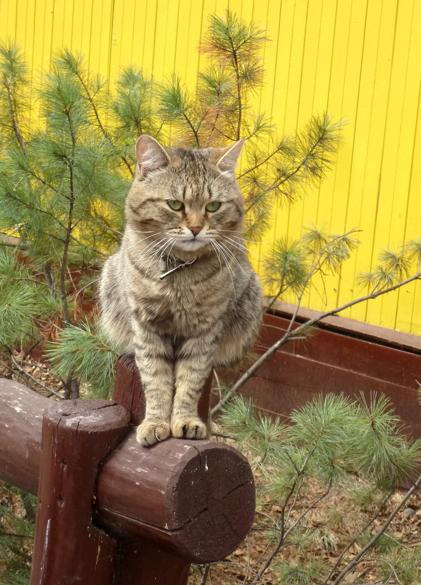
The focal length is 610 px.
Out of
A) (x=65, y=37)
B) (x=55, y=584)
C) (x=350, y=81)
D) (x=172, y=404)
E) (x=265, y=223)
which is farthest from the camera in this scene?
(x=65, y=37)

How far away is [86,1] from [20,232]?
9.50 ft

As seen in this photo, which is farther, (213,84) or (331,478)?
(213,84)

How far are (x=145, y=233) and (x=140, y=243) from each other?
59 millimetres

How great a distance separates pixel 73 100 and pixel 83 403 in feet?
4.08

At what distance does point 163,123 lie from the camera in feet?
9.75

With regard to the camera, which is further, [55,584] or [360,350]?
[360,350]

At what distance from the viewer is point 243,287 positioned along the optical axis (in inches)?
89.2

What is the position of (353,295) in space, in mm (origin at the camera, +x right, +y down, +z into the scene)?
(870, 20, 3711)

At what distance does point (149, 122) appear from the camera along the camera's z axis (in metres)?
2.95

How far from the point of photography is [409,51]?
133 inches

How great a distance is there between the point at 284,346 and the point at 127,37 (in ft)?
8.31

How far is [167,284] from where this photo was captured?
6.55 feet

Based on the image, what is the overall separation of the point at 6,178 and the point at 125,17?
2.50 meters

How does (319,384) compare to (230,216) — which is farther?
(319,384)

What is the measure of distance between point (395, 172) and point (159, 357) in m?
2.15

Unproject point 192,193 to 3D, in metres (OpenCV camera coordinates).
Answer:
(-0.06, -0.32, 1.96)

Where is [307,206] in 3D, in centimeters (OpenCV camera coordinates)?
(61, -54, 384)

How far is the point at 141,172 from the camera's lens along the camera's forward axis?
2.07 meters

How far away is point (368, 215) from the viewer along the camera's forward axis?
3623 millimetres

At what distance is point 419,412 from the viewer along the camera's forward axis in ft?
11.2

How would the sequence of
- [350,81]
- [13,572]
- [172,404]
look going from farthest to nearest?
[350,81]
[13,572]
[172,404]

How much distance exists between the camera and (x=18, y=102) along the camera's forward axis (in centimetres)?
296
